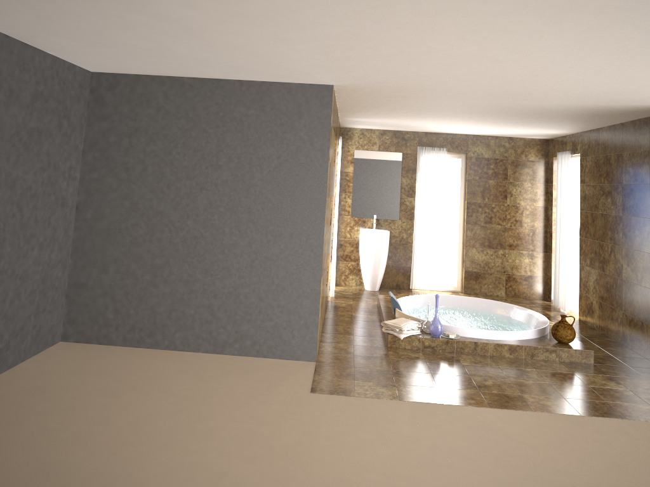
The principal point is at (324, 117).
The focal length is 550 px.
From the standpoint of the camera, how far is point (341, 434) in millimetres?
3491

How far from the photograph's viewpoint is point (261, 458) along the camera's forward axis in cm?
313

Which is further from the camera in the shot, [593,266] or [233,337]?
[593,266]

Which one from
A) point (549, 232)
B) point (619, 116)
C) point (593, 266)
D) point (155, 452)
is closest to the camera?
point (155, 452)

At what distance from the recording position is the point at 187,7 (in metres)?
3.04

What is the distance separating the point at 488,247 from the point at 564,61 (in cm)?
553

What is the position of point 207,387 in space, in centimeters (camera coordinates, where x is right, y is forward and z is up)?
(-88, 412, -203)

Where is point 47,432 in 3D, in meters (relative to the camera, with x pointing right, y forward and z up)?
(-1.65, 3.27, -1.88)

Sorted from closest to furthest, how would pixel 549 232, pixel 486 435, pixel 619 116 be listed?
pixel 486 435
pixel 619 116
pixel 549 232

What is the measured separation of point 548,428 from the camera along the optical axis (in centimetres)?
378

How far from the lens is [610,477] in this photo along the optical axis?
3.16m

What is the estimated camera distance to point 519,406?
13.6 feet

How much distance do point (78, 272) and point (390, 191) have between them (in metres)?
4.99

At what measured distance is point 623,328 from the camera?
613cm

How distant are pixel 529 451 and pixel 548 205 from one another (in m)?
5.70

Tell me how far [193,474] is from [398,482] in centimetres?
110

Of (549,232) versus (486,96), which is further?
(549,232)

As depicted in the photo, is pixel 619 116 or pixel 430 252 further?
pixel 430 252

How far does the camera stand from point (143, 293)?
16.4ft

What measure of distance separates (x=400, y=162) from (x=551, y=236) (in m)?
2.55

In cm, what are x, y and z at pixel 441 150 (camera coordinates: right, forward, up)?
(187, 880, -53)

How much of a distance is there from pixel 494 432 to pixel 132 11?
140 inches

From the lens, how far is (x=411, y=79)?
4.67m
